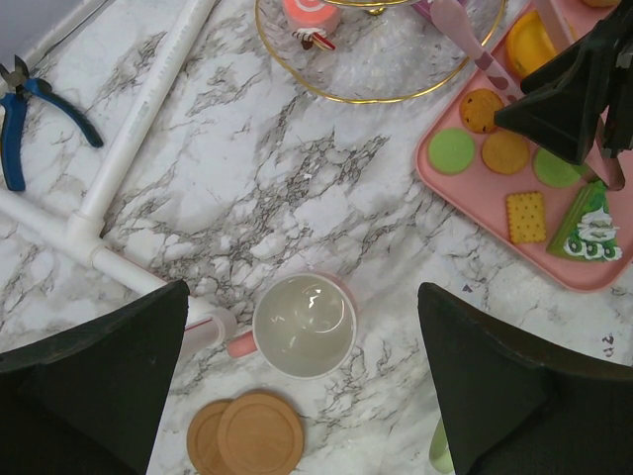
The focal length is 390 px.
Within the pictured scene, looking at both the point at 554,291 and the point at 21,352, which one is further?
the point at 554,291

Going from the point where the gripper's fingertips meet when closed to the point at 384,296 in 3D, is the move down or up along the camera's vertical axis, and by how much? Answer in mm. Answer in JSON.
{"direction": "down", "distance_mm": 36}

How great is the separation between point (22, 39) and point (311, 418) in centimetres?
53.8

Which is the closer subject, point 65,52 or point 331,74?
point 331,74

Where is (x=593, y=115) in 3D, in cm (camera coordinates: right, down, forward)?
(17.7, -8.2, 24.7)

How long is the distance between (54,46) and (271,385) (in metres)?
0.465

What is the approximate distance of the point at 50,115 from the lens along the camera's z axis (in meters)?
0.449

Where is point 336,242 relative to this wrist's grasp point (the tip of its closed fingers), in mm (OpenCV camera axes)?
(24, -18, 251)

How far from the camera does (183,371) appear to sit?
16.46 inches

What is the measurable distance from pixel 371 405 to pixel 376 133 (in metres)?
0.277

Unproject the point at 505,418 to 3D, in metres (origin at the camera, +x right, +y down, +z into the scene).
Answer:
(0.039, 0.037, 0.080)

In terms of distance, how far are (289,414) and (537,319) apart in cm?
26.0

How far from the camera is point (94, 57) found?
1.458ft

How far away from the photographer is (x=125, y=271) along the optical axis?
1.326ft

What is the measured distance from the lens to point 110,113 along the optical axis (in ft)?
1.440

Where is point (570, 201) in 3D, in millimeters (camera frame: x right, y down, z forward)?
(239, -39, 366)

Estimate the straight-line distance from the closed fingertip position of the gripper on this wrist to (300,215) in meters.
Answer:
0.261

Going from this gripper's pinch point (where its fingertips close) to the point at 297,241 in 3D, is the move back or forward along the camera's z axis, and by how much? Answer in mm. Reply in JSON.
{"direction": "forward", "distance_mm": 256}

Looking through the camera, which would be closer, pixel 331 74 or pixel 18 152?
pixel 331 74

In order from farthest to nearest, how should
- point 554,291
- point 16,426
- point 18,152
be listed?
point 18,152
point 554,291
point 16,426

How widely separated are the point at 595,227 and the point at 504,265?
0.269ft

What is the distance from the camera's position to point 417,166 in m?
0.382

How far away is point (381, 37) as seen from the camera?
0.398 metres

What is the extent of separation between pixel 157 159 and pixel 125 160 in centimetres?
3.3

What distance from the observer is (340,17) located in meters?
0.394

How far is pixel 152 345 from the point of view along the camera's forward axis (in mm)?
117

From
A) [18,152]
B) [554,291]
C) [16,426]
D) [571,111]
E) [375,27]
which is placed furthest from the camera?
[18,152]
